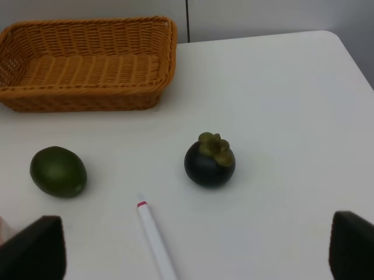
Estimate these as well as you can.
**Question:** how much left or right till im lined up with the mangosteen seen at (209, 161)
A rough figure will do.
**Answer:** Estimate: 2 centimeters to the right.

